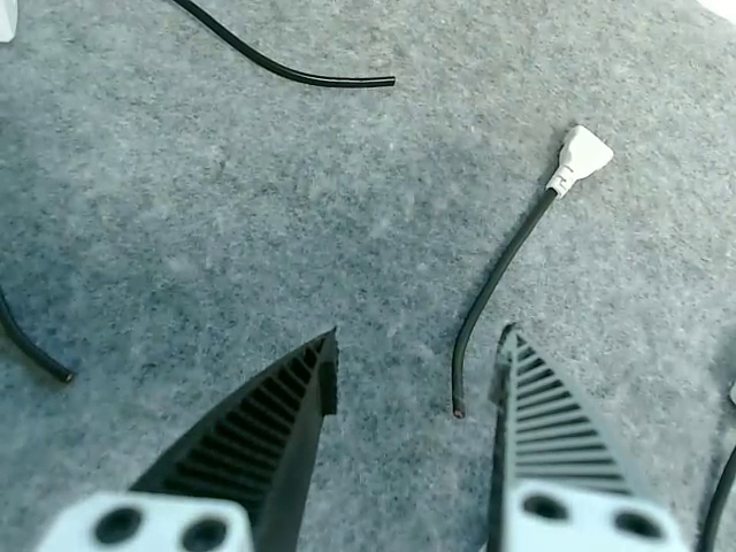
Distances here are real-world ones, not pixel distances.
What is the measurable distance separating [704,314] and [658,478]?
7.5 cm

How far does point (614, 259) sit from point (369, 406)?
13.1 centimetres

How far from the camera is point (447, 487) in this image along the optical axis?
0.638 feet

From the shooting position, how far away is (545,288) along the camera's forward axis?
239mm

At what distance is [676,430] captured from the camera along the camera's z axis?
0.186 meters

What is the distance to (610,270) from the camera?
0.238 m

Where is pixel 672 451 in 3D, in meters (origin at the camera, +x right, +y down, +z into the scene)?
(0.107, 0.062, 0.183)

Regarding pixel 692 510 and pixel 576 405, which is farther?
pixel 692 510

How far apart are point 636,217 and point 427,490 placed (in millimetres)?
163

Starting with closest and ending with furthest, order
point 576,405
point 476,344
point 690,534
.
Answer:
point 576,405
point 690,534
point 476,344

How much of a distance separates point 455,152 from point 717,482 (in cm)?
17.3

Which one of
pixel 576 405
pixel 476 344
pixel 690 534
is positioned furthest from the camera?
pixel 476 344

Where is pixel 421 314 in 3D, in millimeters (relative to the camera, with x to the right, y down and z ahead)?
(24, 18, 235)

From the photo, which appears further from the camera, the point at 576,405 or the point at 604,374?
the point at 604,374

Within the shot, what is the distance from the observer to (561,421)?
0.308 feet

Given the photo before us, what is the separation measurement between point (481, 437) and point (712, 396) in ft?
0.280

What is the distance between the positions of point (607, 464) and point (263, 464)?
0.057 meters

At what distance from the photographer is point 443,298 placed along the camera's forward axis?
23.7 centimetres

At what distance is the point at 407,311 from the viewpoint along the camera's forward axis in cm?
23.6

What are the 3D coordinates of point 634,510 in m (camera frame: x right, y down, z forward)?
(0.038, 0.034, 0.075)

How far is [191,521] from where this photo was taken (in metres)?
0.073

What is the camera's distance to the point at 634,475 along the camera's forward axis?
0.082 meters
